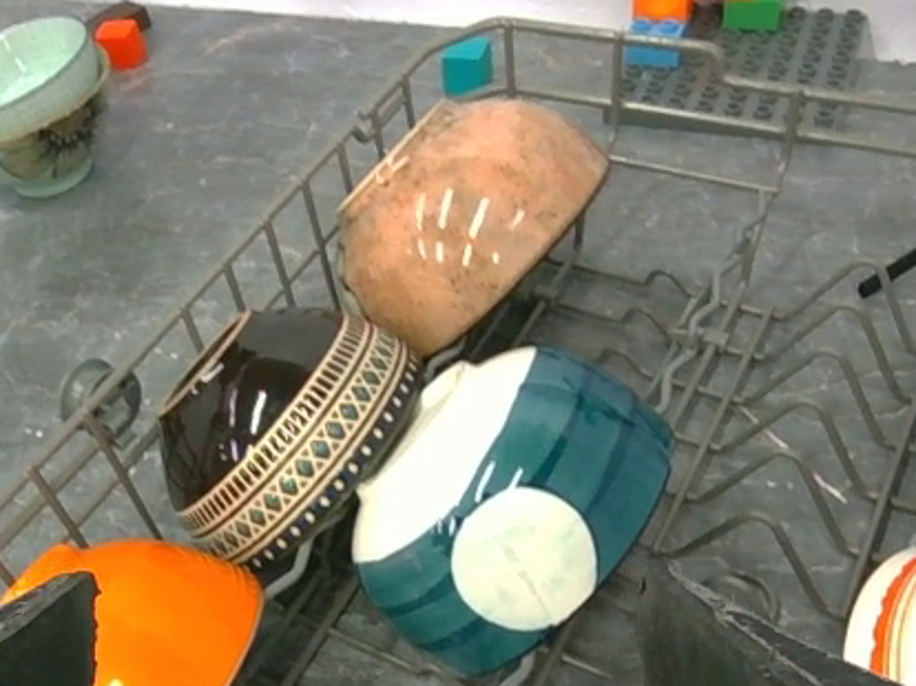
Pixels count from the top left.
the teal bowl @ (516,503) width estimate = 77 mm.
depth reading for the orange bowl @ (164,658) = 274 mm.
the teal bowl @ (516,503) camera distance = 271 mm.
